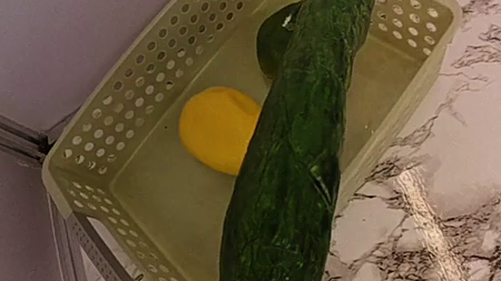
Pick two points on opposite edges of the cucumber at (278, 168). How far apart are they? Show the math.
Physical size ≈ 2.5 cm
Opposite edges: (242, 162), (340, 180)
Apparent size = √((340 - 242)² + (180 - 162)²) = 100 px
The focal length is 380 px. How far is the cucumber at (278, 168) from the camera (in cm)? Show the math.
Distance = focal length × physical size / apparent size = 380 × 2.5 / 100 = 9.5 cm
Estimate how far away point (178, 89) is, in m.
0.36
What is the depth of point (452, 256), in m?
0.24
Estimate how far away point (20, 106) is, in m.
0.40
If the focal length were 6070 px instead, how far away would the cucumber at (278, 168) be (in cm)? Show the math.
Distance = focal length × physical size / apparent size = 6070 × 2.5 / 100 = 151.8 cm
